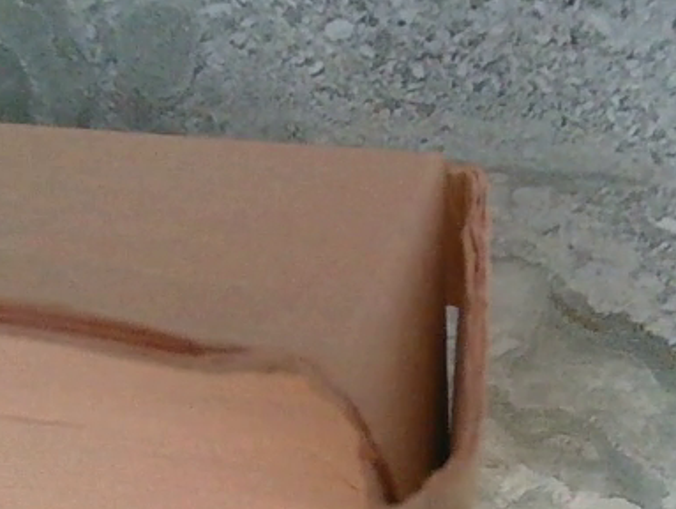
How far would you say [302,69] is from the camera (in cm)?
9.0

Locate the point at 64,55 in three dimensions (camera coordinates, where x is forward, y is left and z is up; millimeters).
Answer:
(95, 34, 25)

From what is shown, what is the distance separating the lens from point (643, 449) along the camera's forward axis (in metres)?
0.096

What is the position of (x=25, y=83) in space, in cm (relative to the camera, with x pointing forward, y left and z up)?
(9.8, 4.0, 2.2)

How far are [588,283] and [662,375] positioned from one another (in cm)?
1.8

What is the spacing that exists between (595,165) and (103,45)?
6.4 centimetres

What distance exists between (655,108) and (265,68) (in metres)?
0.048

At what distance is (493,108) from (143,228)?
0.148 feet

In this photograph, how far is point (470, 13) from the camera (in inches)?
3.28

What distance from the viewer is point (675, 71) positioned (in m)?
0.080

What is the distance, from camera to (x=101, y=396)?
0.097 m

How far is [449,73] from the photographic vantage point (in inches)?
3.38

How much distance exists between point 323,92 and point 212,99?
0.048ft

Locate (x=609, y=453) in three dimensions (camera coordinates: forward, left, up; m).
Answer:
(0.097, -0.041, -0.030)

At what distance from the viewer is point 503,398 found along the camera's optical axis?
0.098 metres

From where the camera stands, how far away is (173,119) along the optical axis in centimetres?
9.5

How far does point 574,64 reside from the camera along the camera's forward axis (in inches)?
3.24
